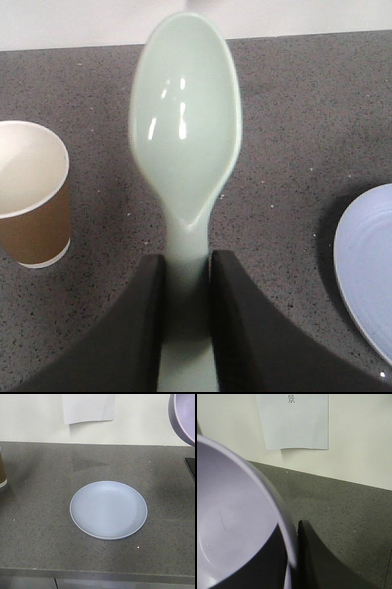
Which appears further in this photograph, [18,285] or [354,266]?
[354,266]

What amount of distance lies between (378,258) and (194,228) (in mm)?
374

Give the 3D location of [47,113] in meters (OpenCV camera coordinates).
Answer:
(-0.184, -0.103, 0.492)

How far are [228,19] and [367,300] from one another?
0.417 metres

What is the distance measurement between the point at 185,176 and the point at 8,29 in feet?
1.677

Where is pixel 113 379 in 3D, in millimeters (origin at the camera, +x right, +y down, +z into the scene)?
(-12, 27, 62)

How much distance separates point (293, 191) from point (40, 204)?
0.295 m

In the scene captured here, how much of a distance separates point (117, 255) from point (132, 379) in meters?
0.354

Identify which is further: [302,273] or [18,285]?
[302,273]

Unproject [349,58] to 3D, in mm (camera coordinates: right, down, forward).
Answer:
(235, -210, 617)

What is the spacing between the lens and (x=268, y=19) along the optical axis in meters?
0.598

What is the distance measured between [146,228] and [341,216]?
221 mm

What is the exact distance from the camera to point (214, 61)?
0.118 meters

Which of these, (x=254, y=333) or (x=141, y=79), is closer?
(x=254, y=333)

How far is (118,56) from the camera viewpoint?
0.559 meters

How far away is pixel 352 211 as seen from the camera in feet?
1.432

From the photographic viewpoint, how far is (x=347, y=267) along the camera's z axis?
0.414 m

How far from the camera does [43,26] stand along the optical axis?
0.523 meters

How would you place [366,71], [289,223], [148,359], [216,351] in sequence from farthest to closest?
[366,71]
[289,223]
[216,351]
[148,359]

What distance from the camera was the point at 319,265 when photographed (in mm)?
429

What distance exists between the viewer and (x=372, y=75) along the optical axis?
60.4cm

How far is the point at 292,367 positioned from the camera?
0.219 ft

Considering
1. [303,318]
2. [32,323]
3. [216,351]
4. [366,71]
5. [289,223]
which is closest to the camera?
[216,351]
